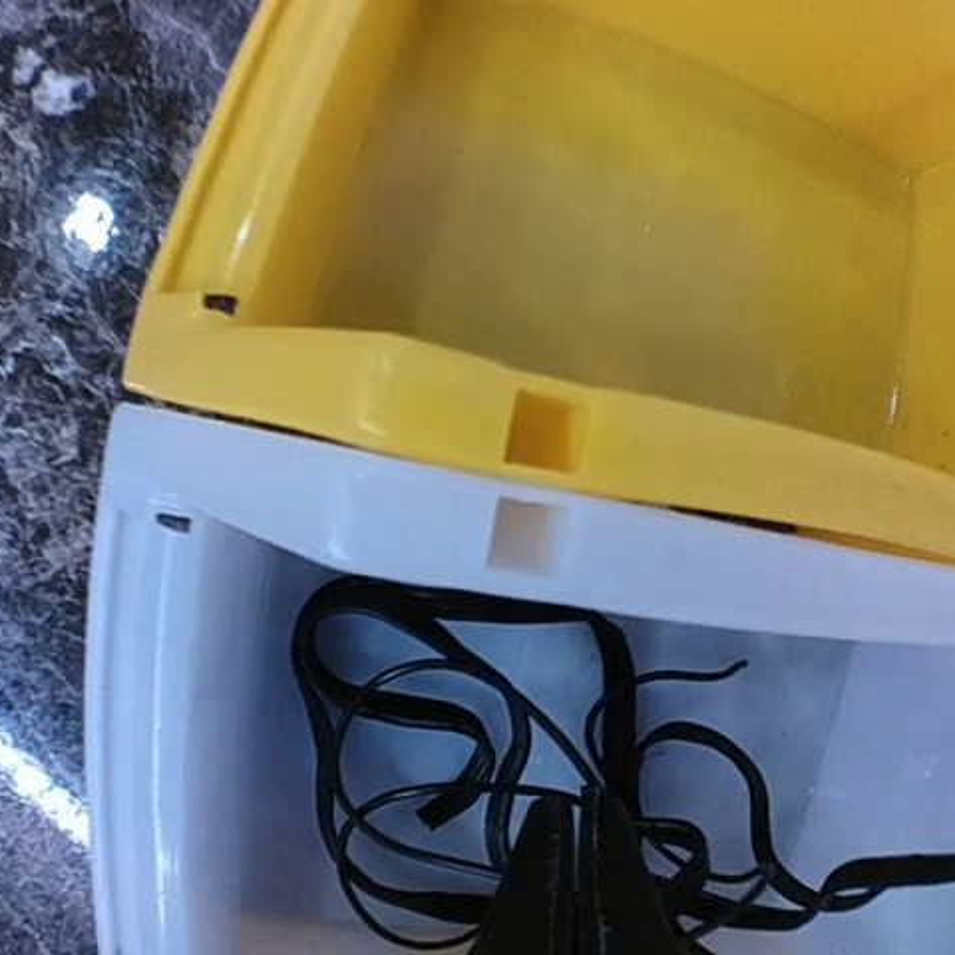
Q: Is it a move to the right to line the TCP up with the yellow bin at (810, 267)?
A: yep
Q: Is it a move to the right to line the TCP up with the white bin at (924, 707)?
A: yep
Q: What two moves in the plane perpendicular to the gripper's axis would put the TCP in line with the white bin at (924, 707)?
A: 3.2 inches right and 0.8 inches down
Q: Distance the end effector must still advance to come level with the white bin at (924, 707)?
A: ~1.6 inches
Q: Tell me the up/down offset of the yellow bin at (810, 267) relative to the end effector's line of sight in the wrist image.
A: 2.6 inches up
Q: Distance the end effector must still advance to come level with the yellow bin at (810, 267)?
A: ~4.1 inches
